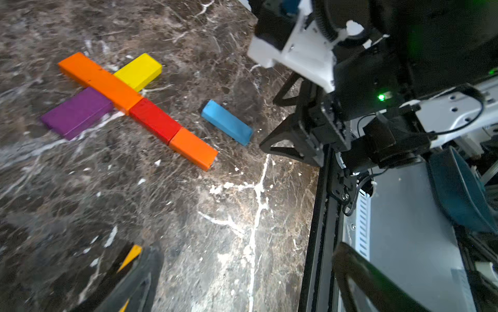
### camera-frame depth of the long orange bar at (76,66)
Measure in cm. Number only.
21.1

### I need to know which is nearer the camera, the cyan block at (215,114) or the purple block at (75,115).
purple block

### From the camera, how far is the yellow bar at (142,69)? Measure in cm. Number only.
25.0

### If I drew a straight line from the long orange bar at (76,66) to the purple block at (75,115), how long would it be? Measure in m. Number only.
0.064

